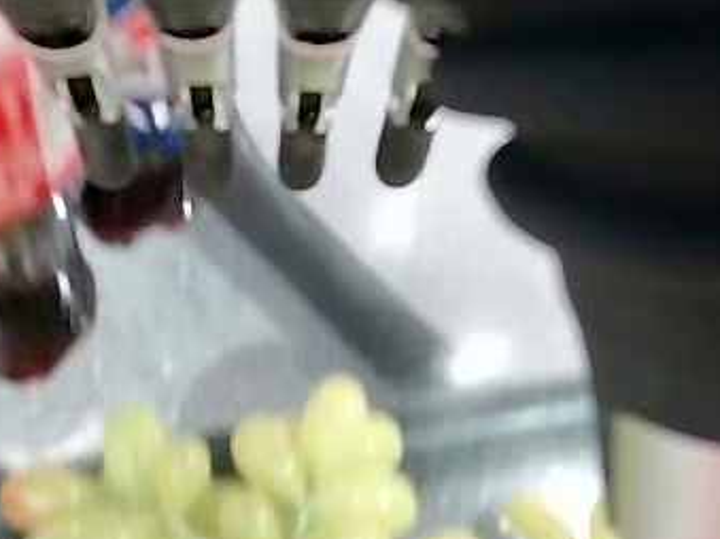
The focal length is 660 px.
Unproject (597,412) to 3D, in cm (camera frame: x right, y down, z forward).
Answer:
(2.4, 1.5, 7.2)

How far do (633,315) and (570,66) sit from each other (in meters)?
0.022

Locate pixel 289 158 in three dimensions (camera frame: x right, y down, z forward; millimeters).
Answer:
(-16, -25, 152)

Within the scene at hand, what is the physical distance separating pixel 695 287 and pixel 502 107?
0.021 meters

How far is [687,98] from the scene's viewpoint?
0.050m

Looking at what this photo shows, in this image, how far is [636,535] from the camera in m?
0.072

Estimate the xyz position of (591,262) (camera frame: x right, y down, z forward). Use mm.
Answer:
(20, 0, 62)

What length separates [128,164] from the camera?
142 millimetres

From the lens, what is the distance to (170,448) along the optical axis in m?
0.226

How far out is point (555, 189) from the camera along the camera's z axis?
0.203 feet

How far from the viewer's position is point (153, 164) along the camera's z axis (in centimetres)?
22.1

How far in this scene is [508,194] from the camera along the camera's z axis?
0.217 feet

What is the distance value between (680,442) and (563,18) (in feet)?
0.124

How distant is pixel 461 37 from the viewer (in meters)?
0.061

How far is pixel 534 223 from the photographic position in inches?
2.55
